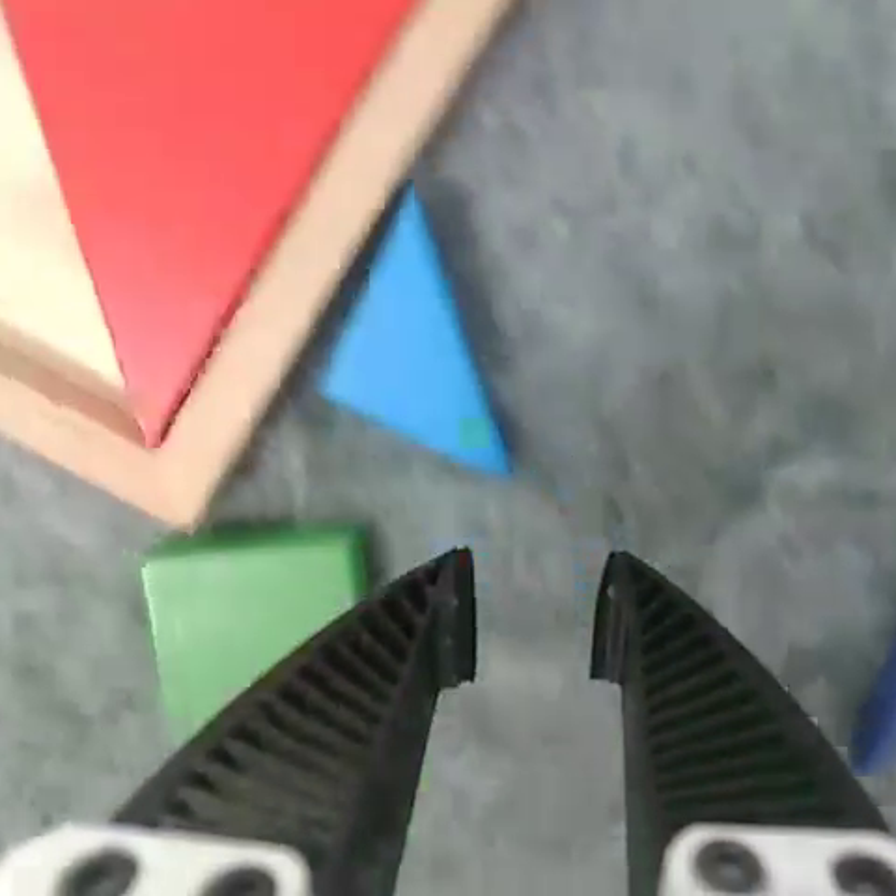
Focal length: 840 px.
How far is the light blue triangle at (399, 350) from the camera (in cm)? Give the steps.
Physical size ≈ 2.4 cm
Endpoints: (319, 378), (462, 329)
Apparent size = √((462 − 319)² + (378 − 329)²) = 151 px
Distance from the camera = focal length × physical size ÷ apparent size = 840 × 2.4 ÷ 151 = 13.4 cm
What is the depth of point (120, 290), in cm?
12.7
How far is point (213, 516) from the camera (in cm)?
14.7
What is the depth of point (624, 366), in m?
0.145
